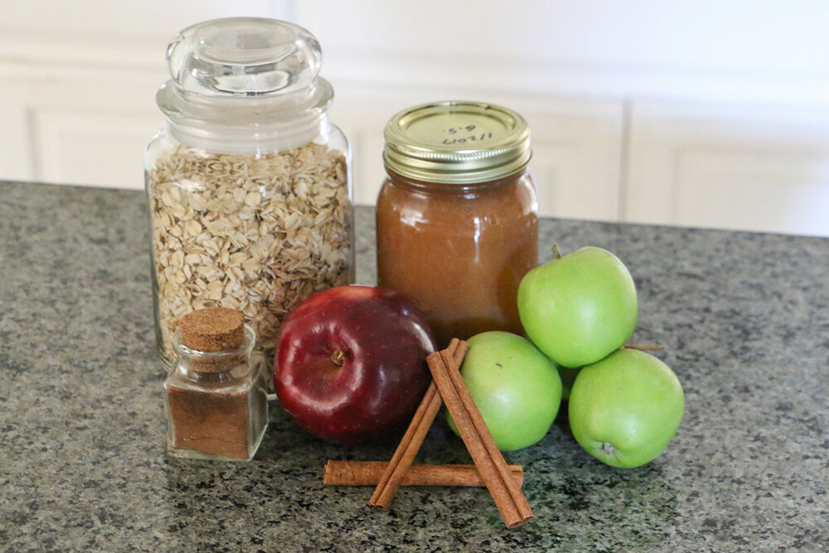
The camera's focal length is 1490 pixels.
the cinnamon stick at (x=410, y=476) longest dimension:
3.6 inches.
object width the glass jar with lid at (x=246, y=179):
3.9 inches.
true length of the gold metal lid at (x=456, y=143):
2.7 inches.
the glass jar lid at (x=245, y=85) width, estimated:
3.2 inches.
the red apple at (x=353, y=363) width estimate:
3.0 inches.
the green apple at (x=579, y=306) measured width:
2.2 inches.
